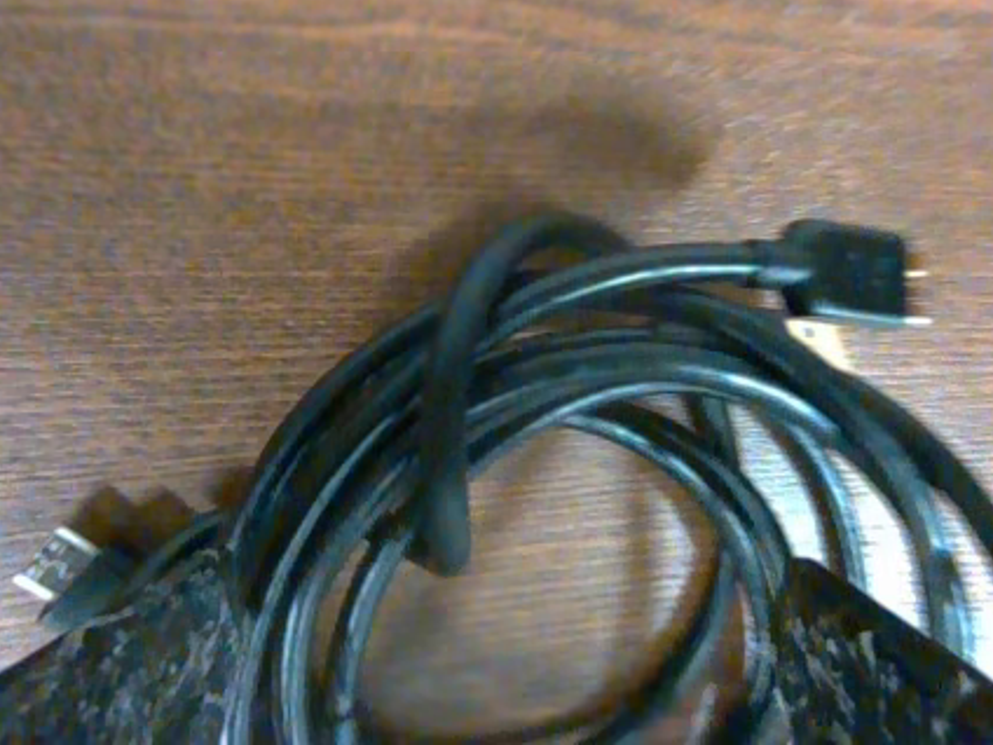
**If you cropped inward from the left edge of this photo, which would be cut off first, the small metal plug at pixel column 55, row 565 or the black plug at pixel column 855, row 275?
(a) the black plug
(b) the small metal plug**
(b)

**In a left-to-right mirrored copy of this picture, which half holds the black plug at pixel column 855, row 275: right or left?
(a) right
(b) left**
(b)

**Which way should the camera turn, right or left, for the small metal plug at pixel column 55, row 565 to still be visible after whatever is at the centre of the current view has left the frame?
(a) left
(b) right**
(a)

